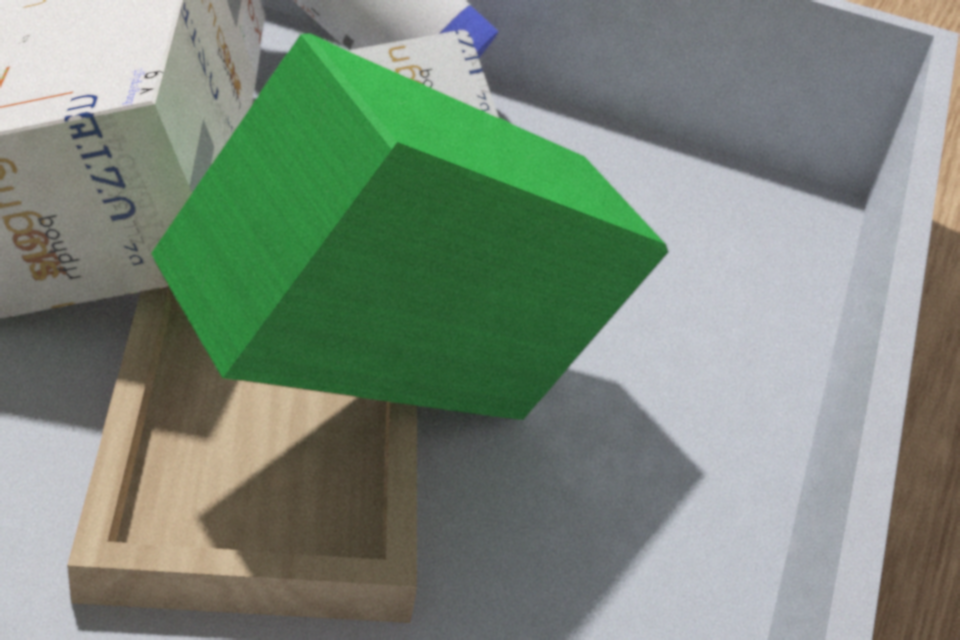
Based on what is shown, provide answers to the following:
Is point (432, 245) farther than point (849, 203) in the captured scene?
No

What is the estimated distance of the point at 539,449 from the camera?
1.216 feet

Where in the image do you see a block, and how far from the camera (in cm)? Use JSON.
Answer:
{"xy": [398, 244], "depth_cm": 28.9}

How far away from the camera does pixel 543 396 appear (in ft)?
1.231

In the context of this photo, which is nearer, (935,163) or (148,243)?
(148,243)

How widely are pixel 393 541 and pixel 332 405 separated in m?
0.063

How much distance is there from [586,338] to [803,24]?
0.621ft

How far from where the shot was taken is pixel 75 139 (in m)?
0.332

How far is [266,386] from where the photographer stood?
37.0 centimetres

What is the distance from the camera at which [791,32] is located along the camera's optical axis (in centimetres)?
48.3

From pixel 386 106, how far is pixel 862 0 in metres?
0.467

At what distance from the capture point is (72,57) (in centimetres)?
35.5

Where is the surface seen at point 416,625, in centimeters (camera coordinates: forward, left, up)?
(31.6, 1.6, -7.7)

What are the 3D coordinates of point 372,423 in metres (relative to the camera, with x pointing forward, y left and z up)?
(0.364, 0.031, -0.030)

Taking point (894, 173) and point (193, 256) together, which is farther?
point (894, 173)

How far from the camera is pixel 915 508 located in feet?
1.244

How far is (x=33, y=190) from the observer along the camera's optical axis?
34.2 cm

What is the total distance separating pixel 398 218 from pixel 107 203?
0.106 m
